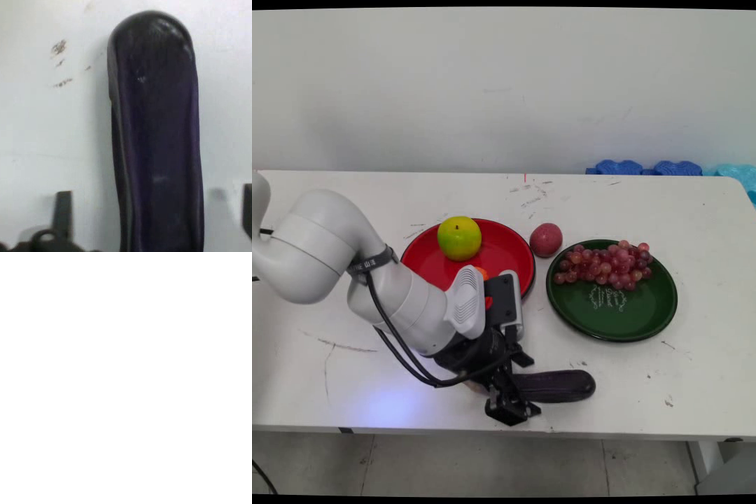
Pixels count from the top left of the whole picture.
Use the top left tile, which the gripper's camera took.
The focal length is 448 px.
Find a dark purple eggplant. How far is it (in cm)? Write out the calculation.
Pixel: (158, 138)
Edges: (113, 146), (199, 140)
Size in the image = √((199 - 113)² + (146 - 140)²) = 86 px
Real size ≈ 3.9 cm
Distance = focal length · real size / size in the image = 448 · 3.9 / 86 = 20.3 cm
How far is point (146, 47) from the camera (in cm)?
20.1
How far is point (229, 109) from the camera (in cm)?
22.5
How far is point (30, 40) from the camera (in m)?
0.232
